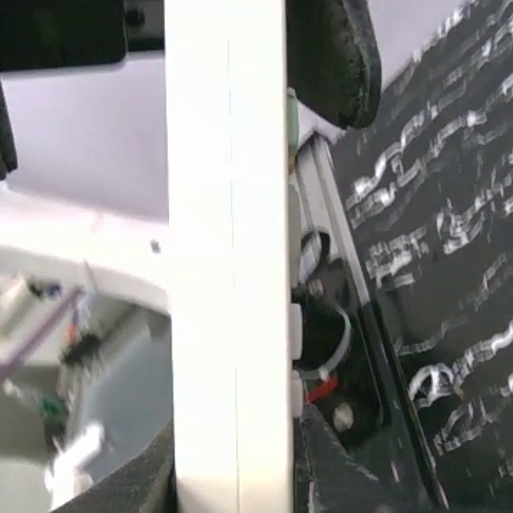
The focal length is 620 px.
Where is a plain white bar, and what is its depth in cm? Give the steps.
Pixel: (228, 290)
Endpoints: (173, 321), (287, 319)
Size in the image = √((287 − 173)² + (321 − 319)²) = 114 px
True size ≈ 1.8 cm
Distance = focal length × true size ÷ size in the image = 620 × 1.8 ÷ 114 = 9.8 cm
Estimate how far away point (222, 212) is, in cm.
9.7
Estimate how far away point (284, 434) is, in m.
0.10
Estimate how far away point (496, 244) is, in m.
0.45
